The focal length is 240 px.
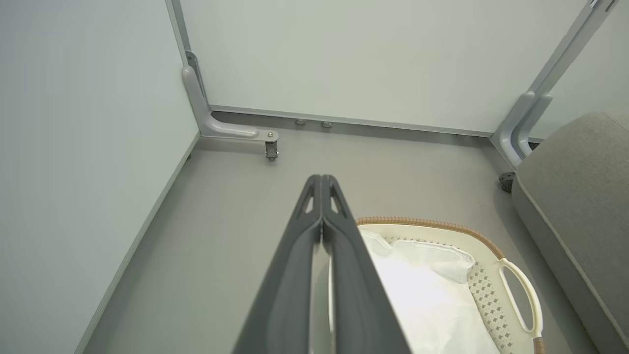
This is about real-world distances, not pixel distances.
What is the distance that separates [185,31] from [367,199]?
62.5 cm

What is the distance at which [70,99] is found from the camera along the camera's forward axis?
272mm

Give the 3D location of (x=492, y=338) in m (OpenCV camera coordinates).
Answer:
(0.285, 0.272, 0.368)

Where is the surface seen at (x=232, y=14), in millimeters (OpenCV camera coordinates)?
(-193, -363, 553)

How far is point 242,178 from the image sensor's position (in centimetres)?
64.7

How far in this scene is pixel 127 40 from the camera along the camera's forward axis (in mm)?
352

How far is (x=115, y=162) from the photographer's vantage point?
358mm

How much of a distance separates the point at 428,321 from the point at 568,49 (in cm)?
77.0

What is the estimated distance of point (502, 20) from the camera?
0.549m

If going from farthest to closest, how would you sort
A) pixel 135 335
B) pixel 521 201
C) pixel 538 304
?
pixel 521 201, pixel 135 335, pixel 538 304

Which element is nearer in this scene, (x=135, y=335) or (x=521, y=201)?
(x=135, y=335)

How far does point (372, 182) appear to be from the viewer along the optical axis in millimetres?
683

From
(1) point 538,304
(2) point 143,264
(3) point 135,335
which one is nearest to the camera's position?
(1) point 538,304

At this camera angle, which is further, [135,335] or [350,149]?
[350,149]

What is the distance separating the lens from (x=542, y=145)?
1.776 ft

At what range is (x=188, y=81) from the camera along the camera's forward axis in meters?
0.533

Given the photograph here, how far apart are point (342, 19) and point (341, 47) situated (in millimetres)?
64

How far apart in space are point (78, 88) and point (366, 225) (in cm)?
45.3

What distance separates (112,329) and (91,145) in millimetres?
326

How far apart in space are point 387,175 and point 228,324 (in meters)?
0.534

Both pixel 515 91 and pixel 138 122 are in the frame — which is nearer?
pixel 138 122

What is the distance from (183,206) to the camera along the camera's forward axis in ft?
1.885

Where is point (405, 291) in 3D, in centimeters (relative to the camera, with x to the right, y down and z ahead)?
(16.5, 22.4, 43.5)
